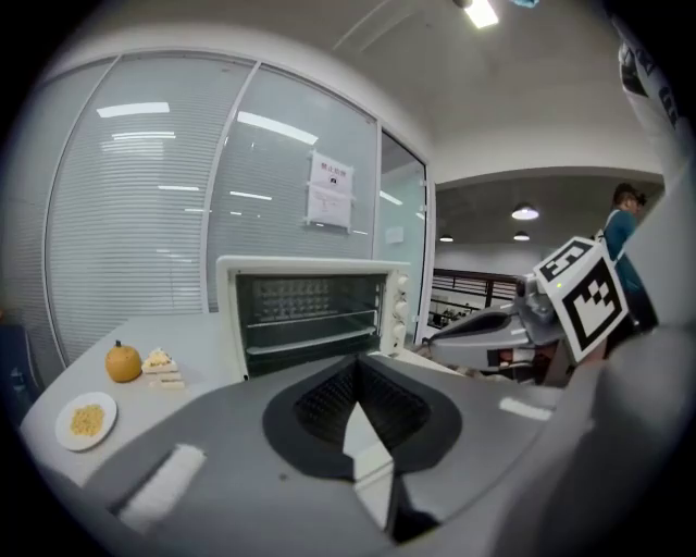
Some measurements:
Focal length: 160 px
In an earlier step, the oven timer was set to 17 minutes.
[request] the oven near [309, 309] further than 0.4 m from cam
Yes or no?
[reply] yes
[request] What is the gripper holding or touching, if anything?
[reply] No object can be clearly seen in the gripper's grasp.
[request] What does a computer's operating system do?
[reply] It manages the computer's hardware and lets other programs run.
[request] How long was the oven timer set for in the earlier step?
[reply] The oven timer was set for 17 minutes.
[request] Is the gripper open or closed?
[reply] The gripper looks closed or nearly closed, with its black fingers coming together at the tips.
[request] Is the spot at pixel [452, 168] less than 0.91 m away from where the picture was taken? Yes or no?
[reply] no
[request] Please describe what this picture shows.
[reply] A wide-angle view over a gripper with black fingers shows a white countertop oven on a table with a plate of small yellow pieces, a round orange pumpkin-like item and a pale layered item, with glass partitions behind and a person at the right.
